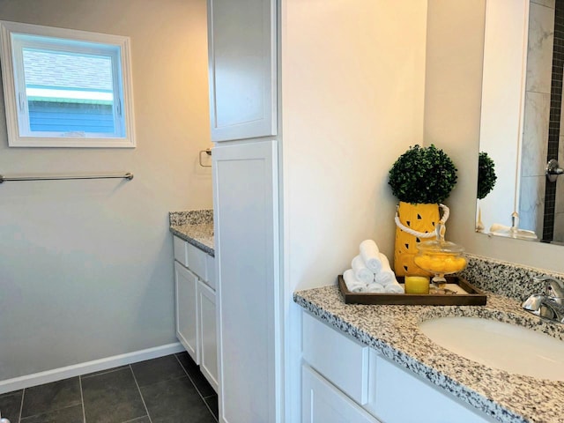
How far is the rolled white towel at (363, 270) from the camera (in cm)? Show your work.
Opposite edges: (353, 258), (371, 283)
Actual size ≈ 9.6 cm
Size in the image = √((371 − 353)² + (283 − 258)²) = 31 px
Focal length ≈ 410 px
Distance = focal length × actual size / size in the image = 410 × 9.6 / 31 = 127.0 cm
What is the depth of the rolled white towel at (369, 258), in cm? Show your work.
Opposite edges: (364, 240), (377, 272)
Actual size ≈ 10.9 cm
Size in the image = √((377 − 364)² + (272 − 240)²) = 35 px
Distance = focal length × actual size / size in the image = 410 × 10.9 / 35 = 127.7 cm
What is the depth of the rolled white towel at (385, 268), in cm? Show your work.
Opposite edges: (379, 252), (393, 283)
Actual size ≈ 10.4 cm
Size in the image = √((393 − 379)² + (283 − 252)²) = 34 px
Distance = focal length × actual size / size in the image = 410 × 10.4 / 34 = 125.4 cm
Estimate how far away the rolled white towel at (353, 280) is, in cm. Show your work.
Opposite edges: (343, 272), (361, 292)
Actual size ≈ 8.1 cm
Size in the image = √((361 − 343)² + (292 − 272)²) = 27 px
Distance = focal length × actual size / size in the image = 410 × 8.1 / 27 = 123.0 cm
